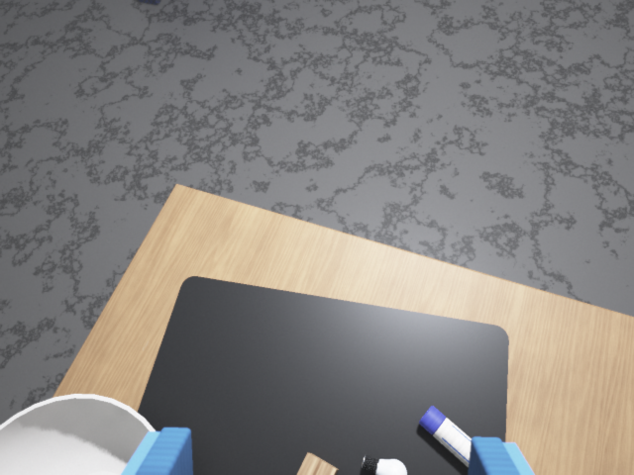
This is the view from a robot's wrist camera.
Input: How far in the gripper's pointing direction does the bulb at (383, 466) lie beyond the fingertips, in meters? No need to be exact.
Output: About 0.21 m
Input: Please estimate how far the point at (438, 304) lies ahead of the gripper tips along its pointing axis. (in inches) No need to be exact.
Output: About 12 in
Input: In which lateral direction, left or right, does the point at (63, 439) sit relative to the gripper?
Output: Left
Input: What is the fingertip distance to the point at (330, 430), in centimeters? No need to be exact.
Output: About 29 cm
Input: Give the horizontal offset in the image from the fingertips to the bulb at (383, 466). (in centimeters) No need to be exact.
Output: Right by 4 cm
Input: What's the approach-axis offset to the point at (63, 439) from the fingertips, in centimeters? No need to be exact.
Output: About 23 cm
